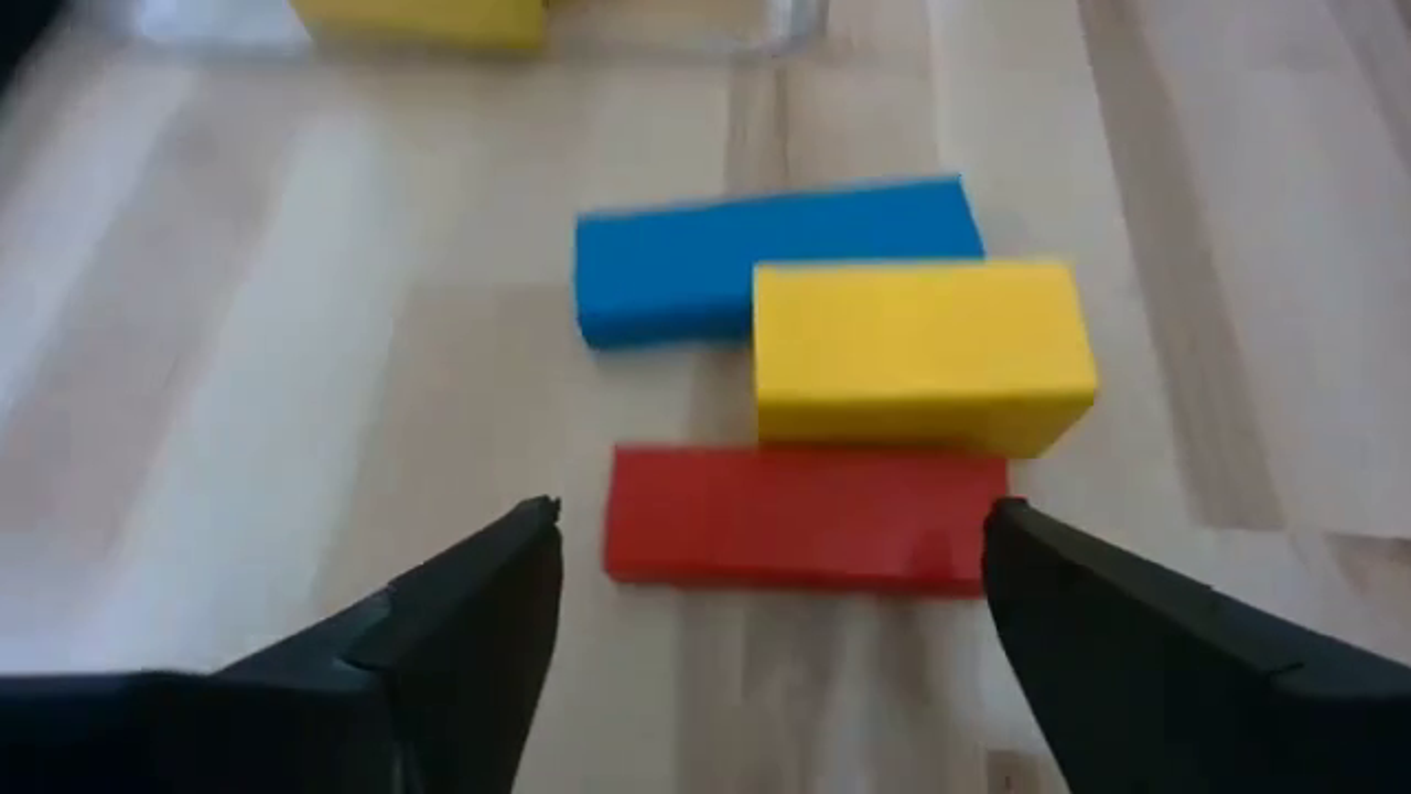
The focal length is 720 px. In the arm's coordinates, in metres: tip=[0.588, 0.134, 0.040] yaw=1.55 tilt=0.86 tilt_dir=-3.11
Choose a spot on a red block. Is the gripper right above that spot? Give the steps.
Red block: pixel (834, 519)
Going straight down, the gripper lands at: (775, 573)
Offset right in the picture ~ 0.011 m
Offset up in the picture ~ 0.009 m
Picture right, in the arm's axes = (cos(yaw), sin(yaw)) = (cos(1.55), sin(1.55)) = (0.021, 1.000)
Picture up, in the arm's axes = (-sin(yaw), cos(yaw)) = (-1.000, 0.021)
Move = offset right * picture right + offset up * picture up = 0.011 * (0.021, 1.000) + 0.009 * (-1.000, 0.021) = (-0.009, 0.011) m
New position = tip + move = (0.588, 0.134) + (-0.009, 0.011) = (0.579, 0.145) m
Distance to move = sqrt((-0.009)**2 + 0.011**2) = 0.014 m
Lined up (within 0.02 m)? 0.014 < 0.02, so yes
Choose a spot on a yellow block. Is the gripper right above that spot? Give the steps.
Yellow block: pixel (913, 353)
Going straight down, the gripper lands at: (775, 573)
Offset right in the picture ~ 0.026 m
Offset up in the picture ~ 0.035 m
Picture right, in the arm's axes = (cos(yaw), sin(yaw)) = (cos(1.55), sin(1.55)) = (0.021, 1.000)
Picture up, in the arm's axes = (-sin(yaw), cos(yaw)) = (-1.000, 0.021)
Move = offset right * picture right + offset up * picture up = 0.026 * (0.021, 1.000) + 0.035 * (-1.000, 0.021) = (-0.034, 0.027) m
New position = tip + move = (0.588, 0.134) + (-0.034, 0.027) = (0.554, 0.161) m
Distance to move = sqrt((-0.034)**2 + 0.027**2) = 0.043 m
Lined up (within 0.02 m)? 0.043 >= 0.02, so no
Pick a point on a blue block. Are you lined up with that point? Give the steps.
Blue block: pixel (664, 276)
Going straight down, the gripper lands at: (775, 573)
Offset right in the picture ~ -0.021 m
Offset up in the picture ~ 0.065 m
Picture right, in the arm's axes = (cos(yaw), sin(yaw)) = (cos(1.55), sin(1.55)) = (0.021, 1.000)
Picture up, in the arm's axes = (-sin(yaw), cos(yaw)) = (-1.000, 0.021)
Move = offset right * picture right + offset up * picture up = -0.021 * (0.021, 1.000) + 0.065 * (-1.000, 0.021) = (-0.065, -0.020) m
New position = tip + move = (0.588, 0.134) + (-0.065, -0.020) = (0.523, 0.114) m
Distance to move = sqrt((-0.065)**2 + (-0.020)**2) = 0.068 m
Lined up (within 0.02 m)? 0.068 >= 0.02, so no
